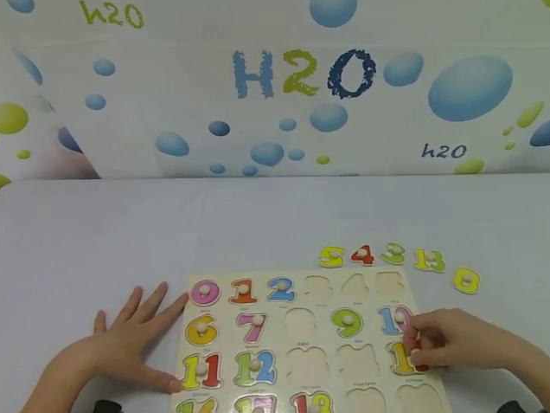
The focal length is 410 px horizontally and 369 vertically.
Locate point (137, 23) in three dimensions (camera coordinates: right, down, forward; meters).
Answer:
(-0.172, -0.256, 0.507)

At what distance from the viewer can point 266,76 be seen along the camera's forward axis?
0.562 meters

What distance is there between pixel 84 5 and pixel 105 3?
0.084 ft

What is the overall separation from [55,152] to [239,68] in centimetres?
37.8

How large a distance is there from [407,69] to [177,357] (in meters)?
0.507

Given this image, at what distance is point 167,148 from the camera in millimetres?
692

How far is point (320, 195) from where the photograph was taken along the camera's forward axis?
2.316ft

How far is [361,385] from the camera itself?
1.561ft

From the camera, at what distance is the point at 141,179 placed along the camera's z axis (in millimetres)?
749

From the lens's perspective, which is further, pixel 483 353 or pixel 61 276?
pixel 61 276

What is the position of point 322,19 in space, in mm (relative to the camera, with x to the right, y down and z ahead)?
(59, -256, 487)

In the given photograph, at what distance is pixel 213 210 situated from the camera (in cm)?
69.2

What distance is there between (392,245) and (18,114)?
611 mm

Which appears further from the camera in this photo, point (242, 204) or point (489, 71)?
point (242, 204)

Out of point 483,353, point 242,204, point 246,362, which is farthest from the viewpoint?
point 242,204

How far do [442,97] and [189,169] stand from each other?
0.441 meters

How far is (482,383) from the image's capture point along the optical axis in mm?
472

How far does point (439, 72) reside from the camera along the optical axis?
574mm

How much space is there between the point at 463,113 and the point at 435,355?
406mm

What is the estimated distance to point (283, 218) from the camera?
666 millimetres

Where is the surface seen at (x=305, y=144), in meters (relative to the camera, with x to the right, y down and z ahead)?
(0.051, -0.114, 0.674)

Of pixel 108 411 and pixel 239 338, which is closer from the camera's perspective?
pixel 108 411

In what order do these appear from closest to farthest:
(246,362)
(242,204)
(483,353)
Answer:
(483,353) < (246,362) < (242,204)
